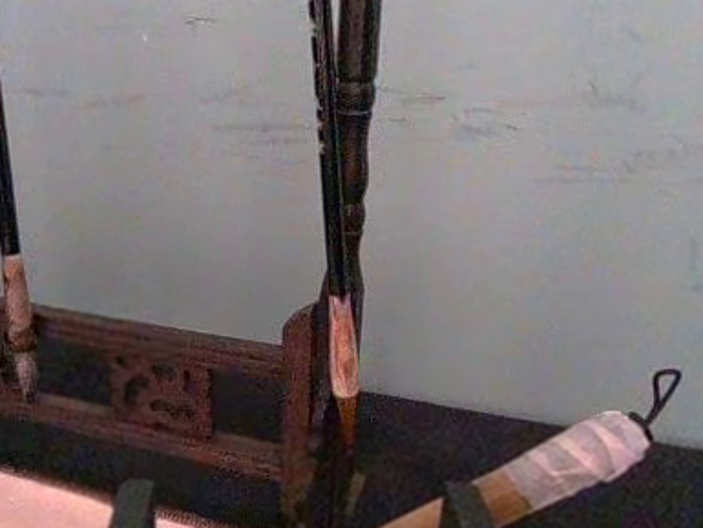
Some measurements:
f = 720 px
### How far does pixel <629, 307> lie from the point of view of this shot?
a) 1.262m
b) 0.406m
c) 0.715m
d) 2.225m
b

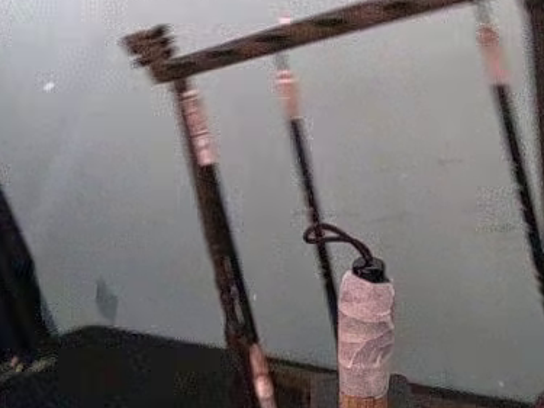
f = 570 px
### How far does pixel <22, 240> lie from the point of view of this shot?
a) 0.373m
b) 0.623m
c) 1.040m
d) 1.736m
c

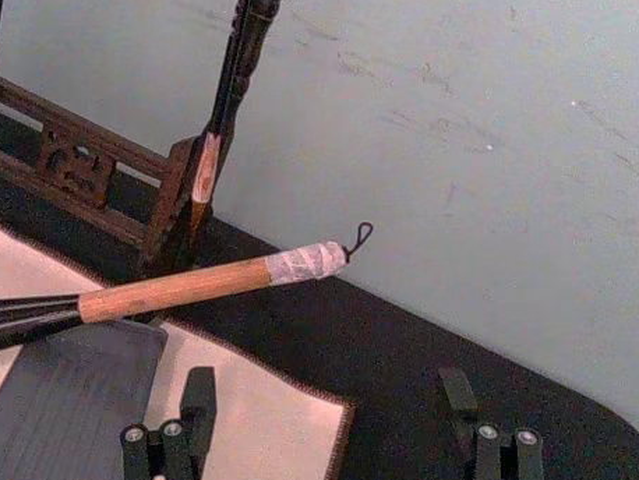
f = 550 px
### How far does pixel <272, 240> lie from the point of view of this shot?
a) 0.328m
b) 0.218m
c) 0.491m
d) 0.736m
c

